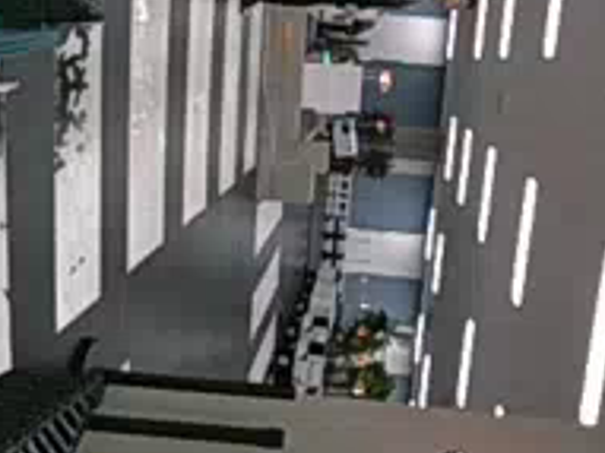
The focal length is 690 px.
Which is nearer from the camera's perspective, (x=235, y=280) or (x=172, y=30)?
(x=172, y=30)

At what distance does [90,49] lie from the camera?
267.5 cm

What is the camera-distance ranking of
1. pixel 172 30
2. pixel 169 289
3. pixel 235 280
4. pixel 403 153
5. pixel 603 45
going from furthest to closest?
1. pixel 403 153
2. pixel 235 280
3. pixel 603 45
4. pixel 169 289
5. pixel 172 30

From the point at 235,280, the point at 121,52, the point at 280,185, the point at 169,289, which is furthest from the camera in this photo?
the point at 280,185

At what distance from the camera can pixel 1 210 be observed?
7.146 feet

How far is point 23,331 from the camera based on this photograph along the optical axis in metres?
2.406

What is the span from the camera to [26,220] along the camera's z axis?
235.0cm

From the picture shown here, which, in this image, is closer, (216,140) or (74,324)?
(74,324)

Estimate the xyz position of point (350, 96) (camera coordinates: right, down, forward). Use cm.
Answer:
(64.1, -172.8, 901.6)

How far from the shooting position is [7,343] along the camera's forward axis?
2.320 meters

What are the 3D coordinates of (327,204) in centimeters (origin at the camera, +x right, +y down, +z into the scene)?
(47.4, -41.1, 1228.1)

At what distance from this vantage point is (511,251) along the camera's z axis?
278.52 inches

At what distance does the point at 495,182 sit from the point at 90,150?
6.287 metres

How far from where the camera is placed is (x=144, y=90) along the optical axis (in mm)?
3334

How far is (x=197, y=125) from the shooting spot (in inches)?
171.60

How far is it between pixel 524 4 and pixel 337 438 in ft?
19.592

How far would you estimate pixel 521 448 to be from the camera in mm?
2944

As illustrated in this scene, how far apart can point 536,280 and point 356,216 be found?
6.249 m

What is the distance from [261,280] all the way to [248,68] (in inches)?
110.44

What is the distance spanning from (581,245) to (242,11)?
3129 mm

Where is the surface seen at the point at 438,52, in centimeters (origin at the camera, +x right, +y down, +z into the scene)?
(228.0, -291.5, 1121.8)

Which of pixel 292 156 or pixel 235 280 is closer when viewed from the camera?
pixel 235 280

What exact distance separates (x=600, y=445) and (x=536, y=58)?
4627mm
